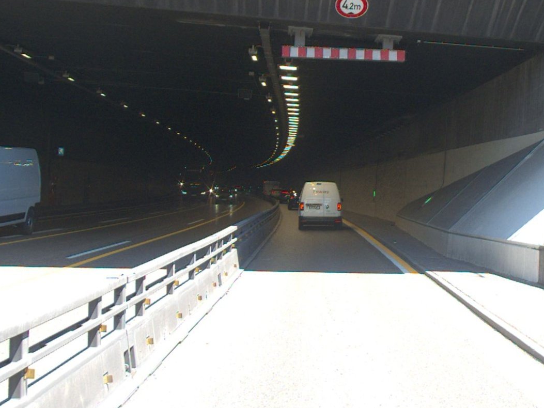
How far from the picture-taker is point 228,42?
2244cm

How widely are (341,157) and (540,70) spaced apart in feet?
161

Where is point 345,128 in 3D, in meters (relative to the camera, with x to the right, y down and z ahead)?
(4.26, -4.14, 48.02)

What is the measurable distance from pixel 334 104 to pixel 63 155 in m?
25.3

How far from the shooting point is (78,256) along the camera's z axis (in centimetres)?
1844

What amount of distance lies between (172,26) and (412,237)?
10.3 meters

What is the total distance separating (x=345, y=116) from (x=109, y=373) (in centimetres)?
3495

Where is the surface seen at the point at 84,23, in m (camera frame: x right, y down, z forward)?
(-4.66, -4.29, 21.13)

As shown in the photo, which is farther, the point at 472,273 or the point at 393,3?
the point at 393,3

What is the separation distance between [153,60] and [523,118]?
11706 millimetres

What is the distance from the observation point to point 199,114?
4562 cm

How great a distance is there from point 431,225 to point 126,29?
978 cm

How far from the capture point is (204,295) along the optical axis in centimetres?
1051

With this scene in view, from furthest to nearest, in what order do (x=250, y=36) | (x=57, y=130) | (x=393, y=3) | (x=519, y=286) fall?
(x=57, y=130) > (x=250, y=36) > (x=393, y=3) > (x=519, y=286)

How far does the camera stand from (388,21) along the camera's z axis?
62.3ft

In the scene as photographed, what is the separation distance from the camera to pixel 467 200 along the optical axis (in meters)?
21.6

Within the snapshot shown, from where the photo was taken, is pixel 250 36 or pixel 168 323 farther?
pixel 250 36

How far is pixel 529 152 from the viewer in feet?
64.5

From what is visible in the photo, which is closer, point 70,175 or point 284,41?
point 284,41

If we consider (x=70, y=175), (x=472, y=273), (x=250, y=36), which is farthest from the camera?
(x=70, y=175)

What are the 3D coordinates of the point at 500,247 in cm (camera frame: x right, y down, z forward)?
(450, 82, 1614)

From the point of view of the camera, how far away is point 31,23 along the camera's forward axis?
21843mm

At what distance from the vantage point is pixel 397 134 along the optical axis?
4253 cm
